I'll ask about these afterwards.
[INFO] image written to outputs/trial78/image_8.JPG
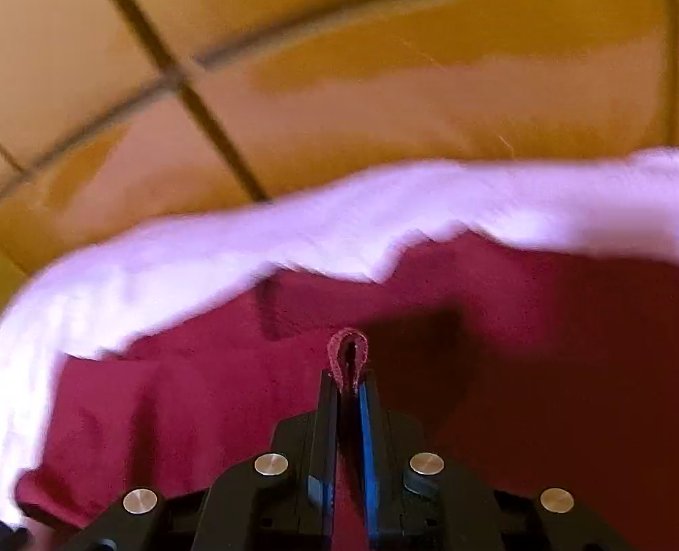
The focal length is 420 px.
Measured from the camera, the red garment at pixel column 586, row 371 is 17 centimeters away.
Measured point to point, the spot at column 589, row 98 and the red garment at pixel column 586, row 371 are 23 centimeters apart.
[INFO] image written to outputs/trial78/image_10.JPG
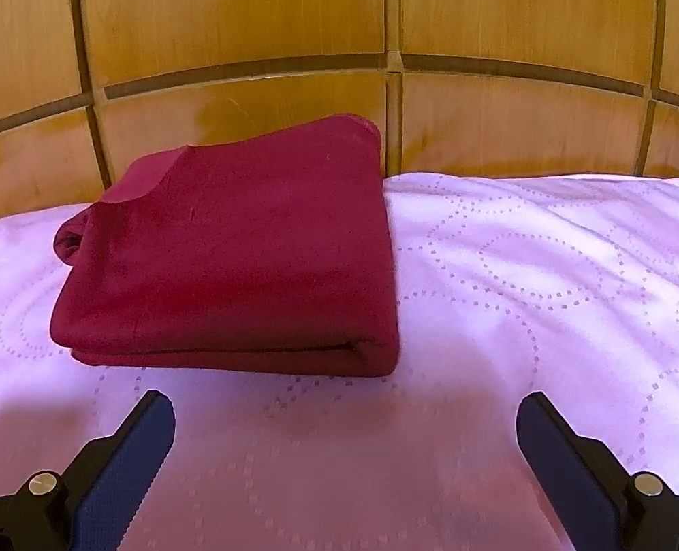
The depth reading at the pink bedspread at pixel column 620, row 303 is 23 centimeters.
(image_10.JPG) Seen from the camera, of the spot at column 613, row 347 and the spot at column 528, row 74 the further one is the spot at column 528, row 74.
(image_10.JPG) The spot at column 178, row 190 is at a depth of 28 centimeters.
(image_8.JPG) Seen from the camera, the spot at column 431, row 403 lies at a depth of 19 centimeters.
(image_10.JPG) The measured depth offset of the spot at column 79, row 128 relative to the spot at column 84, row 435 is 26 centimeters.
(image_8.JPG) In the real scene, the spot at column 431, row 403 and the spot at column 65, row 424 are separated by 28 centimeters, point to point.
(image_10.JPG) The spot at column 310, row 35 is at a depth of 39 centimeters.
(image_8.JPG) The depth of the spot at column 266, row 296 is 28 centimeters.
